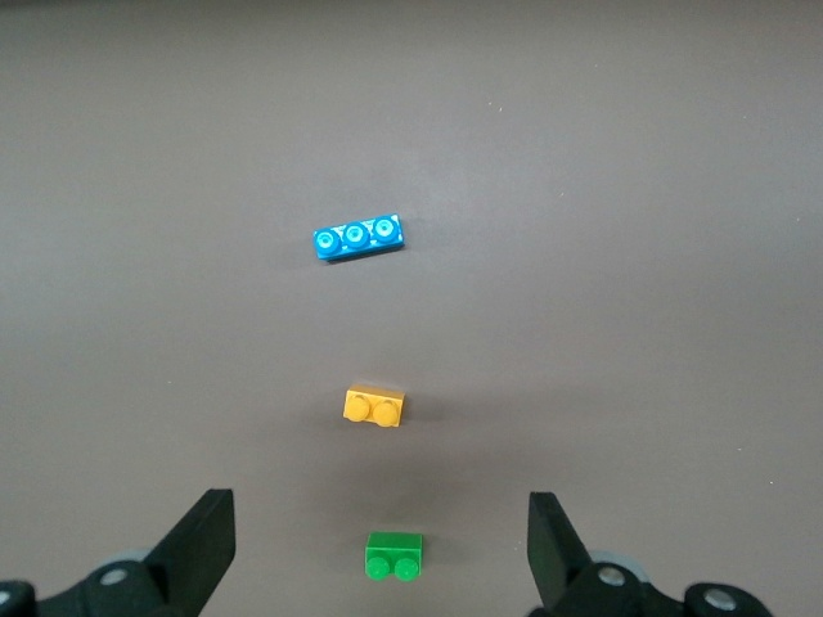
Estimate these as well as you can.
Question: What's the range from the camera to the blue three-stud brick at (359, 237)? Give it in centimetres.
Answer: Estimated at 53.4cm.

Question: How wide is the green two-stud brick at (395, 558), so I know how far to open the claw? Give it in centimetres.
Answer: Probably around 6.3cm.

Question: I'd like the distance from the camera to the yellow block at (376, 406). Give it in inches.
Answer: Close to 21.4in.

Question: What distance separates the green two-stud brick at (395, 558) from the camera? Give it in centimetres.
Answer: About 55.1cm from the camera.

